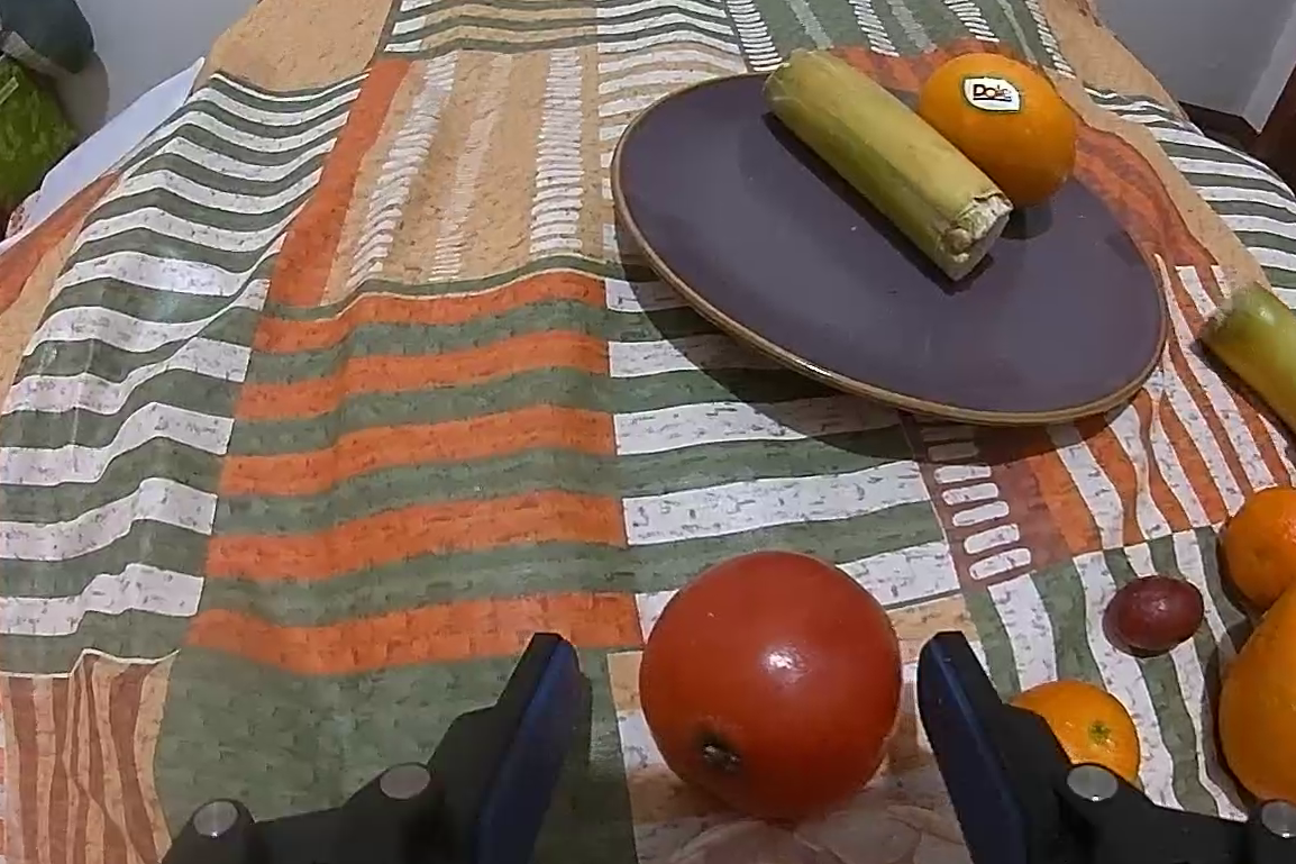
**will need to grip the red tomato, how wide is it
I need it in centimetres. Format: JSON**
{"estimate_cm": 4.3}

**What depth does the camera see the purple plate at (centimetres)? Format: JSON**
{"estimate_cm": 20.6}

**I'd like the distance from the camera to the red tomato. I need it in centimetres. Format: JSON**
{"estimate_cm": 10.3}

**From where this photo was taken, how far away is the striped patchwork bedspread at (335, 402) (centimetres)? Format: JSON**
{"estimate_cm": 16.4}

